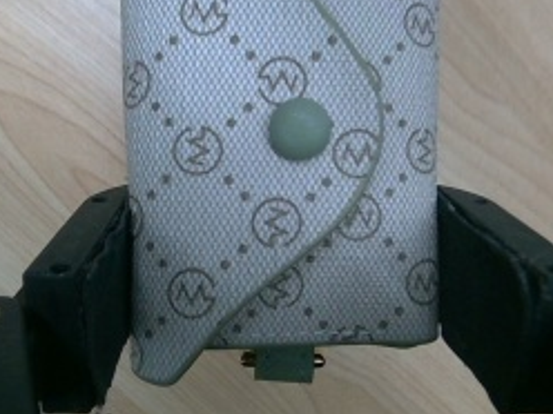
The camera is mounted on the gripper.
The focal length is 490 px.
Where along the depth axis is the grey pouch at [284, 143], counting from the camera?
About 8.2 centimetres.
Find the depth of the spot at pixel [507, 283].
About 7.4 centimetres.
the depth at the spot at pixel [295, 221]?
About 8.4 centimetres.
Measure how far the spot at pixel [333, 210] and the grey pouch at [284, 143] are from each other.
About 1.4 centimetres.
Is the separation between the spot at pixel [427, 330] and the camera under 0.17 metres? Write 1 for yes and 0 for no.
1
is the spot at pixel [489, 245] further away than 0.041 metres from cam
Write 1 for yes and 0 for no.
1
